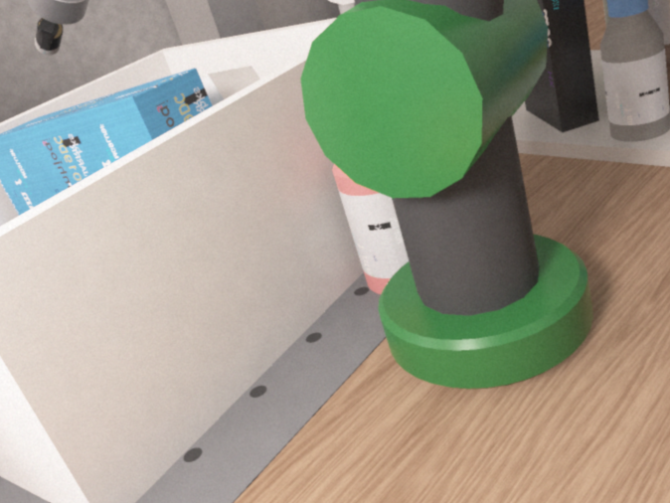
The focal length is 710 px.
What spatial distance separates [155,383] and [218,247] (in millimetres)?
89

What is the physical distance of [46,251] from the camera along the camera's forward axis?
349mm

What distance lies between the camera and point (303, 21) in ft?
5.508

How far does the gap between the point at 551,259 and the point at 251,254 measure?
18.8 centimetres

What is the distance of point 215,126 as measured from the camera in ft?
1.408

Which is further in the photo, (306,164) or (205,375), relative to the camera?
(306,164)

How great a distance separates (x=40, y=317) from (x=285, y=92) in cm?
21.9

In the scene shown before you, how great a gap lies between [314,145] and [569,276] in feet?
0.650

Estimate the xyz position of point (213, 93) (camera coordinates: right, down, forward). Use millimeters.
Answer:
(-99, -129, 576)

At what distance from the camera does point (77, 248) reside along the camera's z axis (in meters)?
0.362

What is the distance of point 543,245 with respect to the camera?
0.450 m

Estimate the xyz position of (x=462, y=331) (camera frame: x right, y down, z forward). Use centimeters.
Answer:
(7.1, 4.4, 39.4)

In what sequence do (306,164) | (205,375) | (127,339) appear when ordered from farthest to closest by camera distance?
(306,164), (205,375), (127,339)

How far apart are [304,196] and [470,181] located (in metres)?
0.160

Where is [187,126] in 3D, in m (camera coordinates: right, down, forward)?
(-0.087, -0.073, 0.416)

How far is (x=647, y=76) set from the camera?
56.8cm

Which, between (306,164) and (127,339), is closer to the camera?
(127,339)

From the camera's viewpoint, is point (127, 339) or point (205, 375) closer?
point (127, 339)

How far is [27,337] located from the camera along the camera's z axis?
13.55 inches

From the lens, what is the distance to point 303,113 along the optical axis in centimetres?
49.2

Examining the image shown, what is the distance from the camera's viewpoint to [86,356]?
1.215 ft

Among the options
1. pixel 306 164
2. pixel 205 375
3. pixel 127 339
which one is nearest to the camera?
pixel 127 339

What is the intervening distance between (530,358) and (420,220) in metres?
0.096
